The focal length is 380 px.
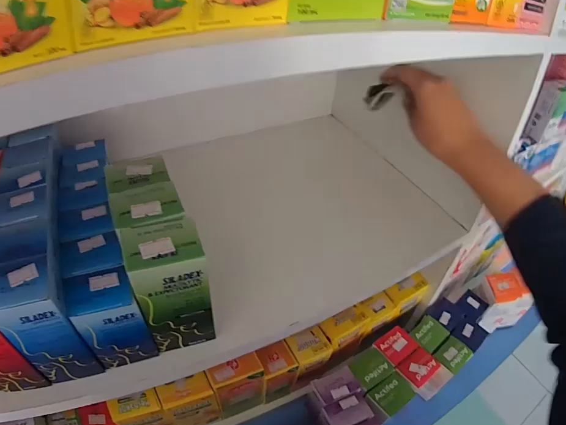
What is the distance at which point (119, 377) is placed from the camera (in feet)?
0.898

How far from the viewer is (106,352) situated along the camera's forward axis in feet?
0.835

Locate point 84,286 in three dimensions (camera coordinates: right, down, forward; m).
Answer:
(-0.137, 0.055, 0.232)

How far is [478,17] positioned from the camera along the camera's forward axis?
20.6 centimetres

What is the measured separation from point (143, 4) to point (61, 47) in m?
0.036

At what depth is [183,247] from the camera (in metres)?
0.230

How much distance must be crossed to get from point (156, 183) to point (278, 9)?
166 mm

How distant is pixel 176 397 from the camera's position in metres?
0.375

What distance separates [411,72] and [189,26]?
28.4 cm

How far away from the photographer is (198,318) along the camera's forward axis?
278mm

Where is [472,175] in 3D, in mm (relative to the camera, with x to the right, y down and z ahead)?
(168, -29, 306)

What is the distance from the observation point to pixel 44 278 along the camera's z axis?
0.656 feet

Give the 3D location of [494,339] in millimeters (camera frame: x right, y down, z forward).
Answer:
(380, 247, 588)

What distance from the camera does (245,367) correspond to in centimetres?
40.2

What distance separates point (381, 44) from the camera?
0.571ft
